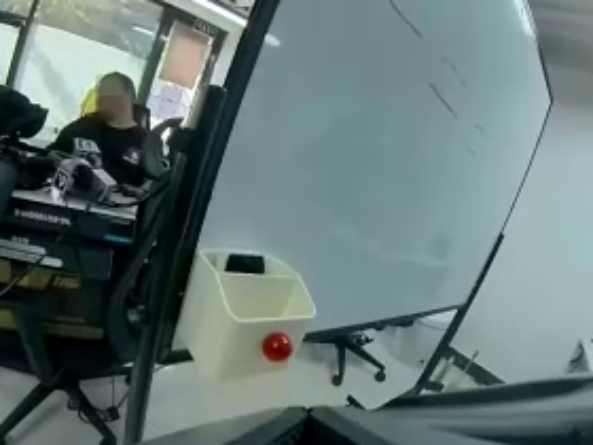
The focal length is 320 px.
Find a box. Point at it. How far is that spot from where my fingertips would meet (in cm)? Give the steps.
Where the fingertips would meet: at (314, 387), depth ≈ 11.0 cm
Box: at (246, 310), depth ≈ 35.7 cm
Forward = object depth − fingertip depth = 35.7 − 11.0 = 24.7 cm
Right of the fingertips ≈ -6.1 cm
Down from the fingertips ≈ 2.6 cm
Distance = √(forward² + right² + down²) = √(24.7² + (-6.1)² + 2.6²) = 25.6 cm
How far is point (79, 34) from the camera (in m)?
2.564
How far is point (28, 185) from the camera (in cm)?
65.7
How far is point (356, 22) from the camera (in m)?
0.333
